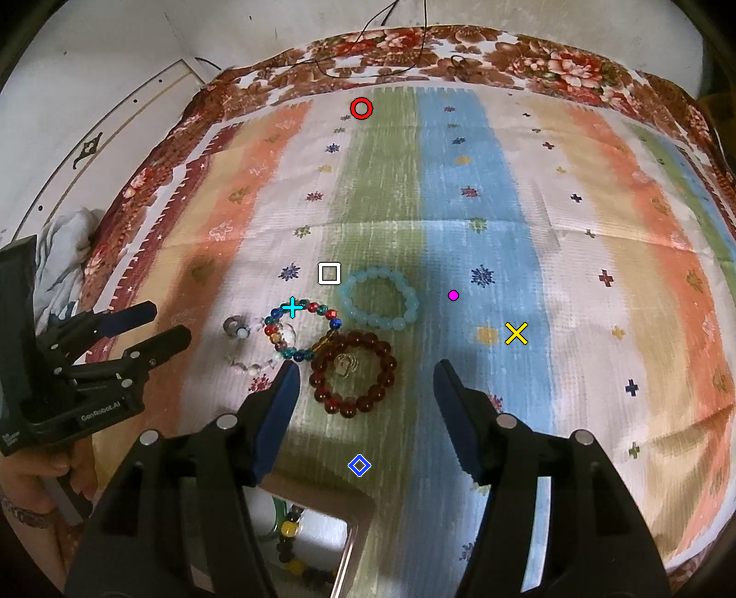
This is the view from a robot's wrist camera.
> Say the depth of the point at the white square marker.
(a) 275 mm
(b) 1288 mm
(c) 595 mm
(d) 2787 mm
(a)
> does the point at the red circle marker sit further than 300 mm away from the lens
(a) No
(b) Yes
(b)
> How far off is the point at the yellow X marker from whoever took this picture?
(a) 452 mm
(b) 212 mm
(b)
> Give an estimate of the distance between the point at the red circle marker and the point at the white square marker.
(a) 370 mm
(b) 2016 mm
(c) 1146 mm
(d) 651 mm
(a)
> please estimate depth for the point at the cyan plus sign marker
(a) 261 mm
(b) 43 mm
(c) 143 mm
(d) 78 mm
(a)
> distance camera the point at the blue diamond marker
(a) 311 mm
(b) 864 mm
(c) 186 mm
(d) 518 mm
(c)
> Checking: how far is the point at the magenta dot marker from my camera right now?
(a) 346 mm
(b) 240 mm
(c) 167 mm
(b)
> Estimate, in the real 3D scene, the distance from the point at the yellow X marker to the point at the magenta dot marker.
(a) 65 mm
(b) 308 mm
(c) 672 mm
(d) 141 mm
(a)
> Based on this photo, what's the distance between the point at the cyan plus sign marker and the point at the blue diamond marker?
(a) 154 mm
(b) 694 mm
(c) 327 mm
(a)
